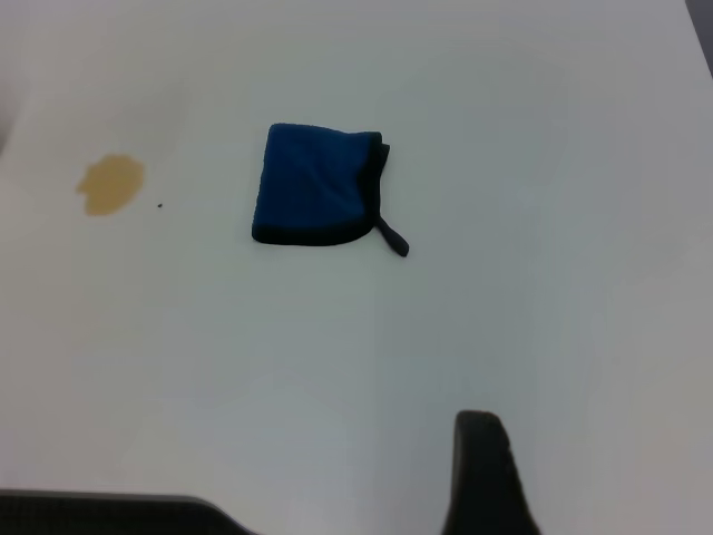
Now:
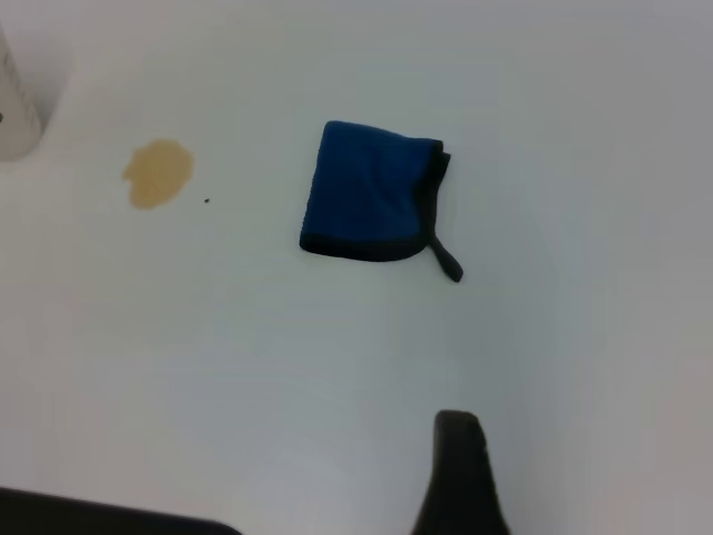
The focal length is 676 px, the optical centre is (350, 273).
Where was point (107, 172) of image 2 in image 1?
[62, 187]
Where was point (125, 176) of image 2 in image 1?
[79, 190]
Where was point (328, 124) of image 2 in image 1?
[272, 126]
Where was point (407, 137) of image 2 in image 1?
[347, 133]
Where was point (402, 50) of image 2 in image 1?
[337, 61]
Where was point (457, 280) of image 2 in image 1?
[404, 255]
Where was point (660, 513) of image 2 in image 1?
[613, 445]
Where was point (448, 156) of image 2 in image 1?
[387, 147]
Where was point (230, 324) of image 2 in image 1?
[189, 314]
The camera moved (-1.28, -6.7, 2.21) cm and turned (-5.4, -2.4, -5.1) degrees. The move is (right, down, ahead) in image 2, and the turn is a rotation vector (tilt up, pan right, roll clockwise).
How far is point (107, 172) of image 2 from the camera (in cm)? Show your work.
In image 1: (62, 187)
Lens distortion: small
Corrected for the turn = (62, 187) rotated by (5.4, 2.4, 5.1) degrees = (102, 99)
Parallax in y = 99 - 172 = -73 px
Pixels from centre = 99 - 273 = -174 px
Depth = (focal length * move down - pixels from centre * move ahead) / parallax = (676 * (-6.7) - (-174) * 2.21) / (-73) = (-4529.2 - (-384.54)) / (-73) = -4144.66 / (-73) = 56.8 cm
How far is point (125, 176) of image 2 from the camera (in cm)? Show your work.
In image 1: (79, 190)
Lens distortion: small
Corrected for the turn = (79, 190) rotated by (5.4, 2.4, 5.1) degrees = (118, 104)
Parallax in y = 104 - 176 = -72 px
Pixels from centre = 104 - 273 = -169 px
Depth = (focal length * move down - pixels from centre * move ahead) / parallax = (676 * (-6.7) - (-169) * 2.21) / (-72) = (-4529.2 - (-373.49)) / (-72) = -4155.71 / (-72) = 57.7 cm
